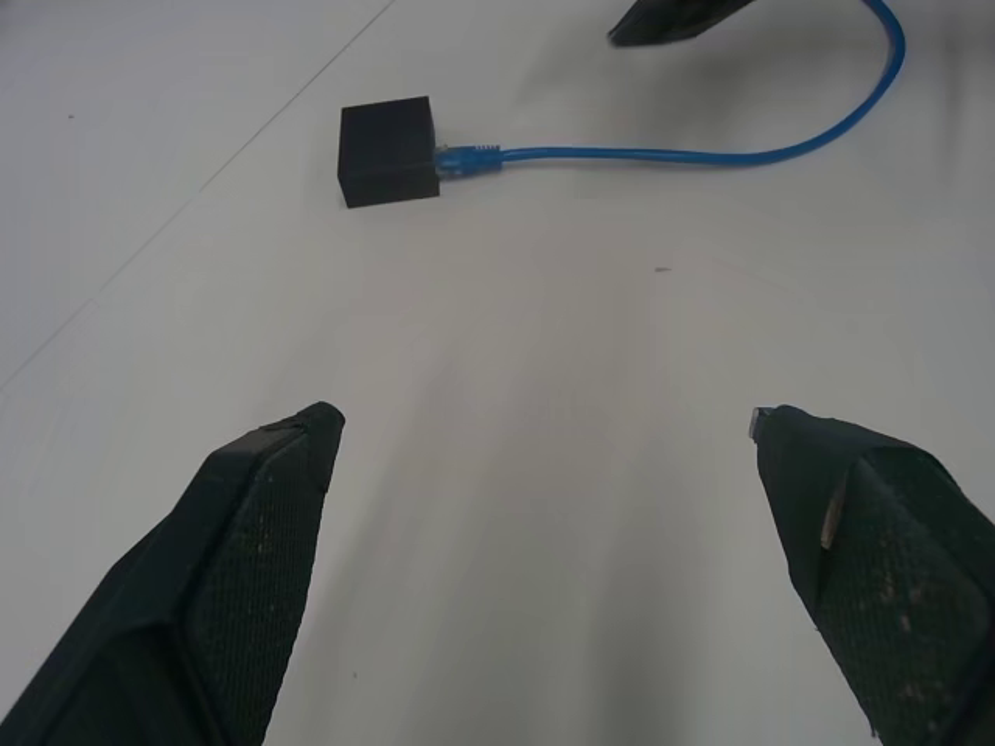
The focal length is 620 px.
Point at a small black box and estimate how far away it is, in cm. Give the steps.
Pixel: (389, 135)
Endpoints: (339, 159), (434, 145)
Size in the image = sqrt((434 - 339)^2 + (159 - 145)^2) = 96 px
Real size: about 4.2 cm
Distance = focal length * real size / size in the image = 620 * 4.2 / 96 = 27.1 cm
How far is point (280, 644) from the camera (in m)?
0.076
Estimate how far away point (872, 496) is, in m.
0.069
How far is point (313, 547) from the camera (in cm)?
9.0
